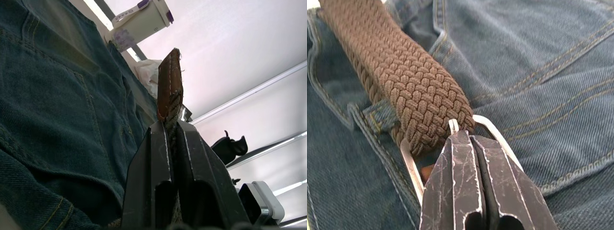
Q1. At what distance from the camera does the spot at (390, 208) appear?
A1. 4.5 in

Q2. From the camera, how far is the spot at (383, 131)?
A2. 5.2 in

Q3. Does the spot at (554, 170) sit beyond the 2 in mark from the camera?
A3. Yes

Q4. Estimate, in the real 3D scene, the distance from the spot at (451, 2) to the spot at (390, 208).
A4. 7.5 in

